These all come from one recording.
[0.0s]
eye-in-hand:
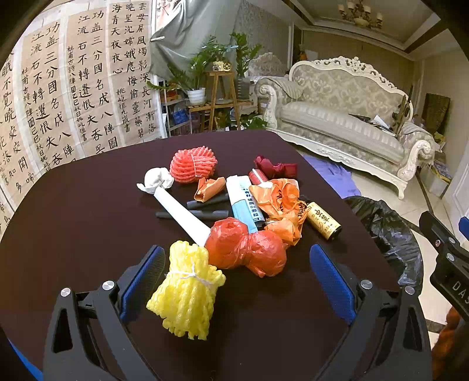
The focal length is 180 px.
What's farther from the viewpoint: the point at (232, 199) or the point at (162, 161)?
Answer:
The point at (162, 161)
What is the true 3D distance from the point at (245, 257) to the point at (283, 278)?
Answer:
2 in
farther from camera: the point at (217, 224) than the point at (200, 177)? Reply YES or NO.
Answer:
NO
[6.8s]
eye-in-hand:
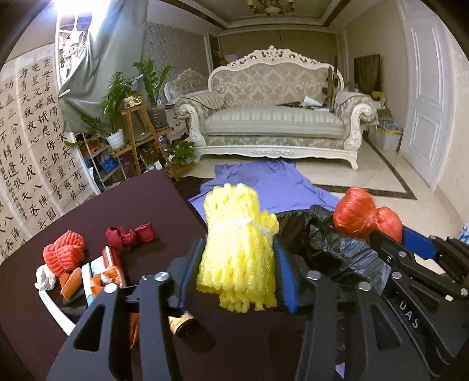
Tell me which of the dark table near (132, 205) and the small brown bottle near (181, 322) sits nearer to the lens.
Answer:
The small brown bottle
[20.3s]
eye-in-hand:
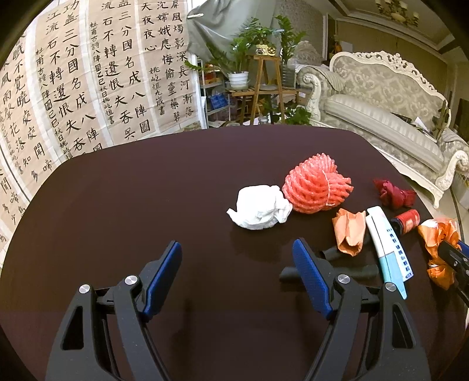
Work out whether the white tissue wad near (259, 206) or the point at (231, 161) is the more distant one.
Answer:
The point at (231, 161)
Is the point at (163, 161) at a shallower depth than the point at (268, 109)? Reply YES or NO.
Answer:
YES
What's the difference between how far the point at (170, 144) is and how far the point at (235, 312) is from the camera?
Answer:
7 in
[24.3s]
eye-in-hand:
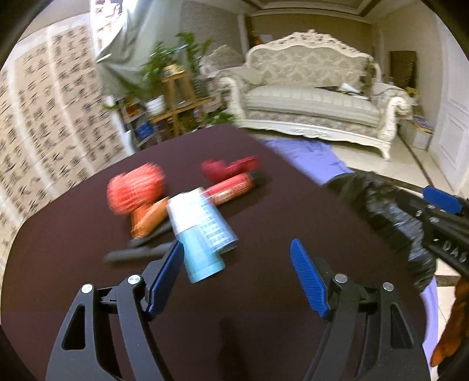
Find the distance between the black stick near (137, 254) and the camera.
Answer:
6 in
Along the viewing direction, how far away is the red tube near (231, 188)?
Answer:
8 in
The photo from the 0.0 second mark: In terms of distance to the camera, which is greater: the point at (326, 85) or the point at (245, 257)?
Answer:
The point at (326, 85)
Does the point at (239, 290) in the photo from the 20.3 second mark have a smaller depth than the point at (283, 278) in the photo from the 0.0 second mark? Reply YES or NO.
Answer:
YES
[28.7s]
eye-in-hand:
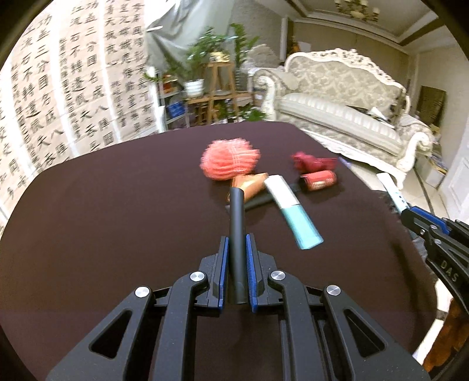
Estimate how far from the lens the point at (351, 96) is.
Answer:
58 in
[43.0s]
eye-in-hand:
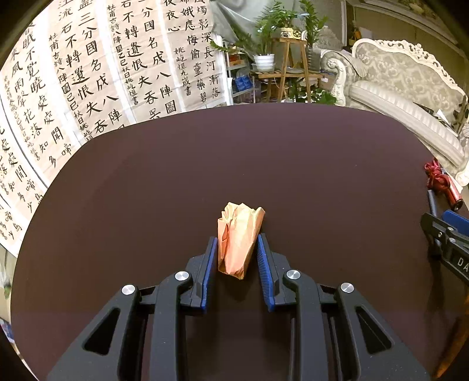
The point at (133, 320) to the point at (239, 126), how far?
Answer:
10 in
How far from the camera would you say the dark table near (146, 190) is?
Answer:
7 in
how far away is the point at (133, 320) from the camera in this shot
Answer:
2 in
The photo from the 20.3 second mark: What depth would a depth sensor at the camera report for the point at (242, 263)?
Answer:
6 in
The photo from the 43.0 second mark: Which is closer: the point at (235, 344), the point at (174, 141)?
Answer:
The point at (235, 344)
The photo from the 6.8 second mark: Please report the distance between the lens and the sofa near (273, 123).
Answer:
54 in
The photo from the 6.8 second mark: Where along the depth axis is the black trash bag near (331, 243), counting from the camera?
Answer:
12 in
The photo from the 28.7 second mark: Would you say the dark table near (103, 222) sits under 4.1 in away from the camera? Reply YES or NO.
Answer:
NO
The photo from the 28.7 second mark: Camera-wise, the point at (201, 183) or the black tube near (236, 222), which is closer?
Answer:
The black tube near (236, 222)
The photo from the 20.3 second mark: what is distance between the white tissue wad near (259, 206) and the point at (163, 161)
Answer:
7 in
